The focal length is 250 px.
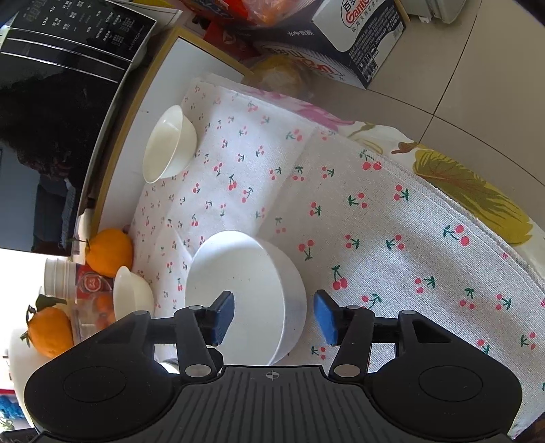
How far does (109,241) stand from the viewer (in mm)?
387

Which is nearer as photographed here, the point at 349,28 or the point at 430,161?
the point at 430,161

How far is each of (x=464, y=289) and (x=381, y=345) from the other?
66 millimetres

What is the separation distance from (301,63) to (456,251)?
603mm

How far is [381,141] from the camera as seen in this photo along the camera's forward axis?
0.168 metres

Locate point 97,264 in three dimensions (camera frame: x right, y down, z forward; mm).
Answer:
(-315, 52, 374)

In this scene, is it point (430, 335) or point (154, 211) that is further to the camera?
point (154, 211)

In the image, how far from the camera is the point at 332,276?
0.179 m

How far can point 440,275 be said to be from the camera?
0.427ft

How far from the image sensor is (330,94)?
55.4 cm

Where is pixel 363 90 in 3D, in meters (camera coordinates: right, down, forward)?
(0.210, -0.338, 0.498)

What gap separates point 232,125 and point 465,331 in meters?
0.291

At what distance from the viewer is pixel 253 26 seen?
16.57 inches

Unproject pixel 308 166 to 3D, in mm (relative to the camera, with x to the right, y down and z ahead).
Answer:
(28, -55, 199)

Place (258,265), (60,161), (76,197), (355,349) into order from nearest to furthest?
1. (355,349)
2. (258,265)
3. (60,161)
4. (76,197)

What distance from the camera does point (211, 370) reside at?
0.184 ft

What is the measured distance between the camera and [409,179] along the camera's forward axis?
147 millimetres

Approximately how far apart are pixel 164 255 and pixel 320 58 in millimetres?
497

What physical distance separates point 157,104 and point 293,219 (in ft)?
1.160

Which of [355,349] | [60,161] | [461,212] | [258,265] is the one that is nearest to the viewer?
[355,349]

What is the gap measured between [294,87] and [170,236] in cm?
46.4

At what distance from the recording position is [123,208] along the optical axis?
44.7 centimetres
